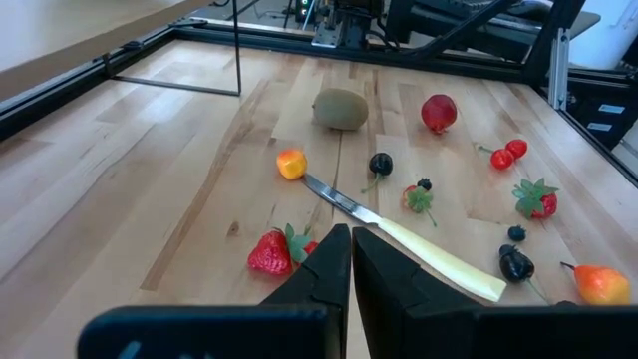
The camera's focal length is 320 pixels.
If the image is given a quarter turn counterclockwise, would the strawberry at pixel column 536, row 203 end up below or above the brown-green kiwi-like ball at pixel column 340, row 106? Answer: above
If you widened the canvas to add room next to the brown-green kiwi-like ball at pixel column 340, row 106 on the side away from the red apple-like ball at pixel column 437, row 110, which edge would you extend, right or left? Answer: left
Once the picture is rotated 180 degrees, which would have the larger top-origin y pixel value, the red apple-like ball at pixel column 437, row 110 or the strawberry at pixel column 536, row 203? Answer: the red apple-like ball
